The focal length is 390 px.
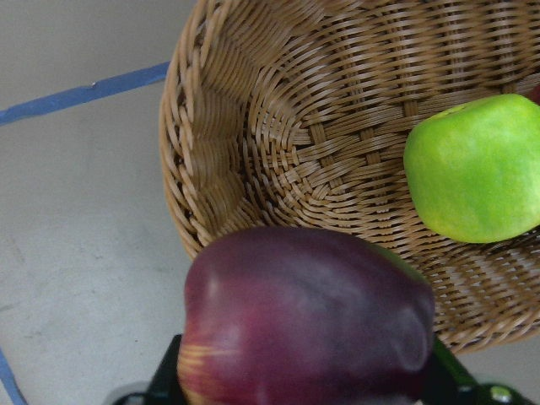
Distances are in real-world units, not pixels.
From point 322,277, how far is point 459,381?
0.151 ft

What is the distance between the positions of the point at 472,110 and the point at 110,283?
0.802 ft

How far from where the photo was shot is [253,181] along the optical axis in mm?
251

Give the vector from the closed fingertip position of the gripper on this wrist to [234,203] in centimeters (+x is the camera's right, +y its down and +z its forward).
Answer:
(-3.4, -5.7, 7.6)

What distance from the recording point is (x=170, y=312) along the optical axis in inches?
10.87

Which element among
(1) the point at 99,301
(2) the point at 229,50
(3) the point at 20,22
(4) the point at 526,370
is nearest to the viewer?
(2) the point at 229,50

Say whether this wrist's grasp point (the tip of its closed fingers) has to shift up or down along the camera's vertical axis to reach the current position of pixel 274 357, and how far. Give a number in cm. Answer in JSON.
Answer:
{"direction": "up", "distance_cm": 1.9}

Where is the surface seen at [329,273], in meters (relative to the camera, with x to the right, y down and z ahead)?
(0.015, 0.019, 0.105)

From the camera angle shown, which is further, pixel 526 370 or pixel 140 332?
pixel 526 370

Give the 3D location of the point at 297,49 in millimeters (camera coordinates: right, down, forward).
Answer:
(15, -92, 237)

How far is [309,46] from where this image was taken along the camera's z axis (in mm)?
239

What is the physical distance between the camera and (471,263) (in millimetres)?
263

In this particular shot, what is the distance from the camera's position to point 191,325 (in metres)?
0.11

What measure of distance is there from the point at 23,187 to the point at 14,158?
1.9 cm

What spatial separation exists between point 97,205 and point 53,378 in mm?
134

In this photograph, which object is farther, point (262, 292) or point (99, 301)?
point (99, 301)

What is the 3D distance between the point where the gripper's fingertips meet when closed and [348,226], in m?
0.12

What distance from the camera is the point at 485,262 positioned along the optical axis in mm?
260

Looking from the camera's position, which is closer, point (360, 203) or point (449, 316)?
point (449, 316)

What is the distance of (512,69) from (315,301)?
236 millimetres

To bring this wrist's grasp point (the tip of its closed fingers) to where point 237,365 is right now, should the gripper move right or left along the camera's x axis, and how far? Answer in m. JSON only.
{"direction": "left", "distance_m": 0.021}

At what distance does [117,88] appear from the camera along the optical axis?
24.1 cm

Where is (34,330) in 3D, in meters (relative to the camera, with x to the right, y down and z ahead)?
(-0.164, 0.088, 0.270)

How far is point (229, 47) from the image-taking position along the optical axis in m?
0.20

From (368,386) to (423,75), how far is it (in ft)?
0.67

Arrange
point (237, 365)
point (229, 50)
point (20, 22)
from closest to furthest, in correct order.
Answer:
point (237, 365), point (229, 50), point (20, 22)

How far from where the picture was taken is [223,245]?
0.396ft
